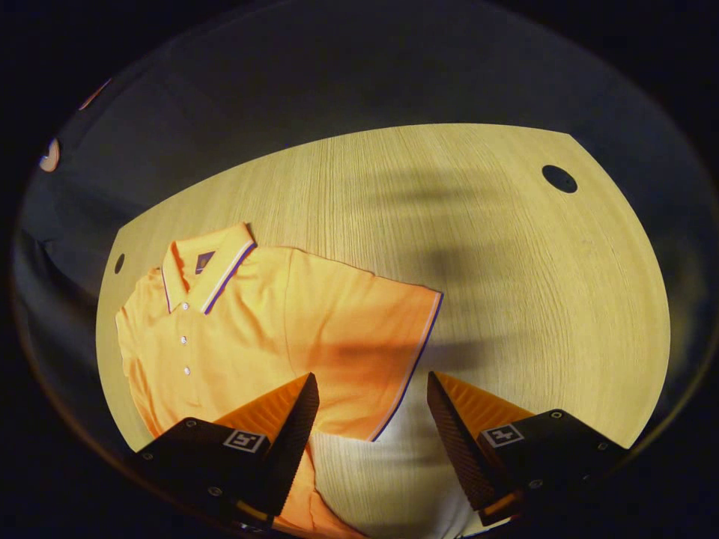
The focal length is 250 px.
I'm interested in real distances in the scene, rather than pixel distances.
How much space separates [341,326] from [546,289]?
184mm

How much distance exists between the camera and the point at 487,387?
0.479 ft

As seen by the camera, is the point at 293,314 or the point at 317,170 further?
the point at 317,170

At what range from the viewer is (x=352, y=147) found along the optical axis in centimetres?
28.3

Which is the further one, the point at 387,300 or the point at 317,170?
the point at 317,170

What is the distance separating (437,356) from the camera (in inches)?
6.56

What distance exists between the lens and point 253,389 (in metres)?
0.179

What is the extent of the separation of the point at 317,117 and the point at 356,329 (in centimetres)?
30.5

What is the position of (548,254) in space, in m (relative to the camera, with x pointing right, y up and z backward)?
(0.176, 0.017, -0.173)

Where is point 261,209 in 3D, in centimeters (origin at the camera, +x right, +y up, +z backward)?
(-12.1, 8.4, -27.2)

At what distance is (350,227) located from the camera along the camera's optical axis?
0.757 feet

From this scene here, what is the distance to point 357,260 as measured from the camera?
8.43 inches

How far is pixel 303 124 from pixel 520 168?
0.292m

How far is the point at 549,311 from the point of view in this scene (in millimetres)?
155

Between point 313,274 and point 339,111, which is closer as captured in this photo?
point 313,274

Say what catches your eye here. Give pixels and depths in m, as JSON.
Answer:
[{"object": "shirt", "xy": [243, 329], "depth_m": 0.204}, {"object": "sleeve", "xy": [370, 337], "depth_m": 0.185}, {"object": "collar", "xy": [206, 266], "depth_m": 0.243}]

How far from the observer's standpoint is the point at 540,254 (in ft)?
0.575

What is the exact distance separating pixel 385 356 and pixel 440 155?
256 millimetres
